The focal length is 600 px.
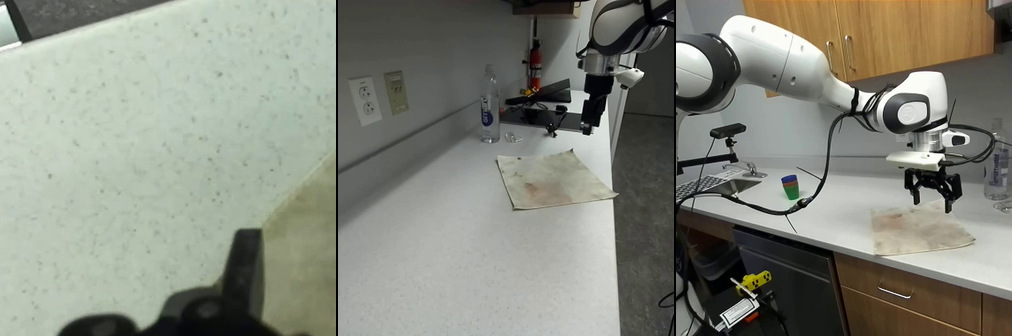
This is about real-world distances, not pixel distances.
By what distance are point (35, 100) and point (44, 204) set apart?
53mm

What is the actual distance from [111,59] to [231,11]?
0.060 meters

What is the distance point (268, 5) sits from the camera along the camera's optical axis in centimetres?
26.7

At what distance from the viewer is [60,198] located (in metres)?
0.318

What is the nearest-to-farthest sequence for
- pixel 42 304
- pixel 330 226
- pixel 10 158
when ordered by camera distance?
pixel 330 226 < pixel 10 158 < pixel 42 304

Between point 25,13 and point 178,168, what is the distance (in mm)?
1018

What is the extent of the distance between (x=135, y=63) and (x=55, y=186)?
7.5 centimetres

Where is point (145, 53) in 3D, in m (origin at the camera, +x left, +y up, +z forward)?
(0.009, 0.053, 0.286)

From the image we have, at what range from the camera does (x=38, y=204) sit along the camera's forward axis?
32.2 centimetres

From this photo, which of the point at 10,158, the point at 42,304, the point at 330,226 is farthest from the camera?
the point at 42,304

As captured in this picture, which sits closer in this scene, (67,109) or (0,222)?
(67,109)

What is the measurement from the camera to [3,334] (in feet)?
1.154

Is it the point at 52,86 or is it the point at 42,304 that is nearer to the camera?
the point at 52,86

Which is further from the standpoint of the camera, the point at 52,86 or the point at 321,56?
the point at 52,86

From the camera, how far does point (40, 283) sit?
1.103 ft

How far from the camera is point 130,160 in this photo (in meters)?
0.304

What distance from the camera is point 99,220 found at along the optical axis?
0.318 metres

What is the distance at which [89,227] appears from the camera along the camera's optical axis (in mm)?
320

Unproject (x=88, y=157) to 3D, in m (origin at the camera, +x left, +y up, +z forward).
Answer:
(0.037, 0.005, 0.308)

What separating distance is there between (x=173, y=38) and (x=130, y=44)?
0.020m

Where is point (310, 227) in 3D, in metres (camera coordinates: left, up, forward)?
(-0.071, -0.030, 0.293)

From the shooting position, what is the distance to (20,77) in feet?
0.992

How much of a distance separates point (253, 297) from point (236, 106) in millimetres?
164
